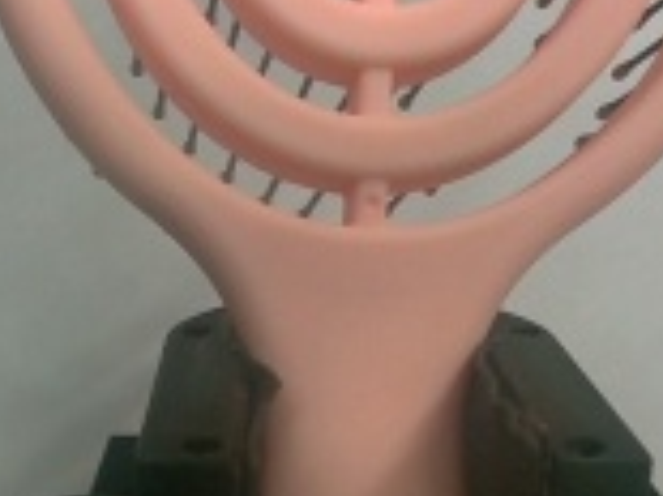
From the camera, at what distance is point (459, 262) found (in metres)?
0.081

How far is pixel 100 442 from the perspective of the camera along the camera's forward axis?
160 millimetres

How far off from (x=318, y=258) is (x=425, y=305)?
0.010 meters

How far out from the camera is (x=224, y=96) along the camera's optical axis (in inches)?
3.00

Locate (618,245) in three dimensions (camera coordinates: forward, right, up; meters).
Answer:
(0.193, 0.057, 0.000)

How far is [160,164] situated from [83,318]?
10.5cm

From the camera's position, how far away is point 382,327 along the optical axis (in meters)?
0.079

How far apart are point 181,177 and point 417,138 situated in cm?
1.9

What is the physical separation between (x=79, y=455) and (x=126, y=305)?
0.102 ft

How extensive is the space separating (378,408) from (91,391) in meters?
0.100

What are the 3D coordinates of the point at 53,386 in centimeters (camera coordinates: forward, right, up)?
(16.5, -5.1, -2.5)

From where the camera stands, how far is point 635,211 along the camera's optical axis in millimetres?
197

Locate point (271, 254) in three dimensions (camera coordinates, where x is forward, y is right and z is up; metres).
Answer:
(0.077, -0.005, -0.001)

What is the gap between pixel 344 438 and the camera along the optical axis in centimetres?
7.8

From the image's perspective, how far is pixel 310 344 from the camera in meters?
0.078

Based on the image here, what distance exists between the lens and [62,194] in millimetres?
188

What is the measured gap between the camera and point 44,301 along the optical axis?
0.572 feet
